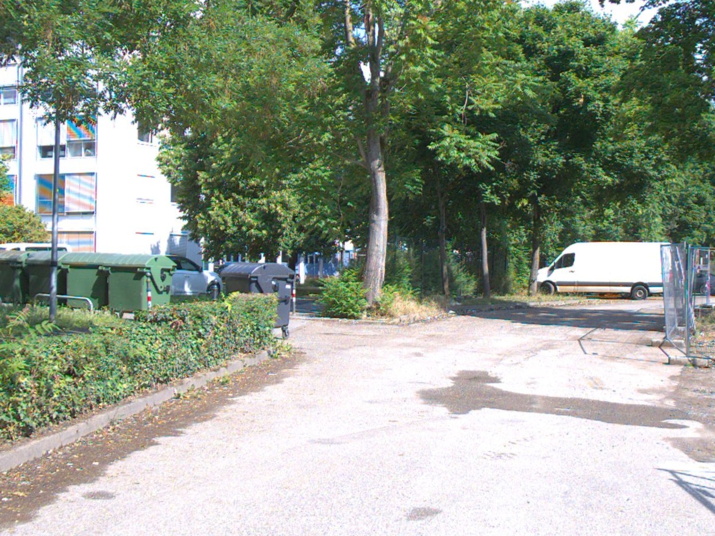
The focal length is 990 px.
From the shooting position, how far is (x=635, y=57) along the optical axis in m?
26.2

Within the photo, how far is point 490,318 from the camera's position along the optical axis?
29.6m

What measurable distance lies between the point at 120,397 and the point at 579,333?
17.6 m

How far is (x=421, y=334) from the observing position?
2378 centimetres

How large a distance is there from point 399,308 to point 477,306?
26.3 ft

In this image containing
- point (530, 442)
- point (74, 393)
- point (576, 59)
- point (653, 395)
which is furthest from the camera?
point (576, 59)

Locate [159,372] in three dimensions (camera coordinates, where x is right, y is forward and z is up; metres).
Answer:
(-2.10, 10.53, -1.06)

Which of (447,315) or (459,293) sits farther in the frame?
(459,293)

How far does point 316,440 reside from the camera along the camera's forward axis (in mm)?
9108

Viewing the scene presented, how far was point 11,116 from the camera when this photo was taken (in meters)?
58.4

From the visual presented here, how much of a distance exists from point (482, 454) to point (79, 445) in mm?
3472

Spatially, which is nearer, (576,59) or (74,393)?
(74,393)

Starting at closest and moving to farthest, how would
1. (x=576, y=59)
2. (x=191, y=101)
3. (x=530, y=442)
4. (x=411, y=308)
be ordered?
(x=530, y=442) < (x=191, y=101) < (x=411, y=308) < (x=576, y=59)

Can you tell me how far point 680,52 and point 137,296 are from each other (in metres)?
16.5

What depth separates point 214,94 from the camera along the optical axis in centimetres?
1109

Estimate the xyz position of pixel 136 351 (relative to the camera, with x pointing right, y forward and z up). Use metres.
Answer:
(-2.20, 9.90, -0.80)

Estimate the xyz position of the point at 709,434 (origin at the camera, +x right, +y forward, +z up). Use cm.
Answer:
(372, 1035, -168)

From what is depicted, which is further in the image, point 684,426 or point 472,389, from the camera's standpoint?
point 472,389

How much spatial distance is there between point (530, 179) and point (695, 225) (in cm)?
3884

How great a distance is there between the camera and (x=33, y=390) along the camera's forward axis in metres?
7.59

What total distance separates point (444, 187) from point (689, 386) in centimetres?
2184

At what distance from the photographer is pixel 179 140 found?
11.5 m

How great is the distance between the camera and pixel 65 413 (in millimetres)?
8164
